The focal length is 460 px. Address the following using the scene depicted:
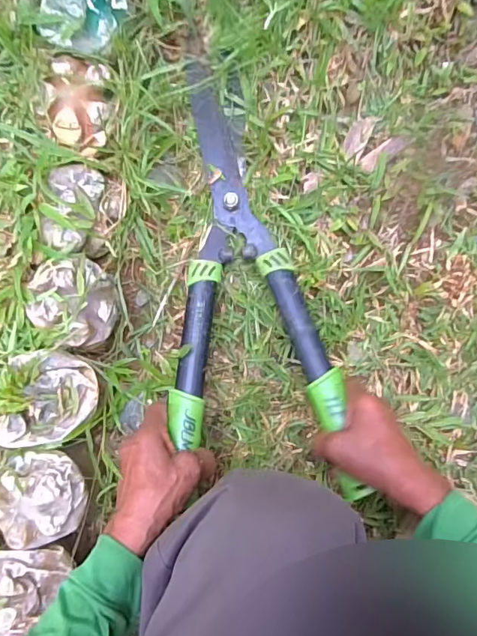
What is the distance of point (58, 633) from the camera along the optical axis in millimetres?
320

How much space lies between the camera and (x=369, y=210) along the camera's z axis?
1.720 feet

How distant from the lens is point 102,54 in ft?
1.53

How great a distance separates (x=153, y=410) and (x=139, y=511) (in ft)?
0.36

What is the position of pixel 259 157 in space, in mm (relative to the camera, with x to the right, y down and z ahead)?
(22, -174, 522)

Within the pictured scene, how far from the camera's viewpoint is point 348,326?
1.679 ft

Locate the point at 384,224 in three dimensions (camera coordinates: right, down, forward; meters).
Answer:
(0.161, -0.102, 0.521)

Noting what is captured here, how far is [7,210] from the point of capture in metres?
0.47

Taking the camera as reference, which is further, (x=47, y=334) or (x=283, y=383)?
(x=283, y=383)

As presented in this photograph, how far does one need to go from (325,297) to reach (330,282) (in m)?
0.02

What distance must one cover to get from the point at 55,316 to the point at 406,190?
0.39 m

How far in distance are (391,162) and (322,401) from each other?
0.28m

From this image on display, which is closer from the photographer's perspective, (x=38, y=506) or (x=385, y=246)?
(x=38, y=506)

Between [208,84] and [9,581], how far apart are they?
0.54 m

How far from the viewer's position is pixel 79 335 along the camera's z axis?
0.45m

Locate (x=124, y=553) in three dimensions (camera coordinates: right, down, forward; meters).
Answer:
(-0.094, 0.197, 0.362)

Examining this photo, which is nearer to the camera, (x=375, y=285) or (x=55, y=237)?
(x=55, y=237)

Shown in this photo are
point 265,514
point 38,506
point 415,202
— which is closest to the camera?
point 265,514

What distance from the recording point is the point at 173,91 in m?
0.51

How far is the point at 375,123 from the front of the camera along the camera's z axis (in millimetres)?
527

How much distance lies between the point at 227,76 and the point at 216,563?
478 mm

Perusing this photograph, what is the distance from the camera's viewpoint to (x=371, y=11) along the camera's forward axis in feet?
1.69

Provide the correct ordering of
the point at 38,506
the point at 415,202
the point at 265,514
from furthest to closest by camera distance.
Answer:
the point at 415,202 → the point at 38,506 → the point at 265,514
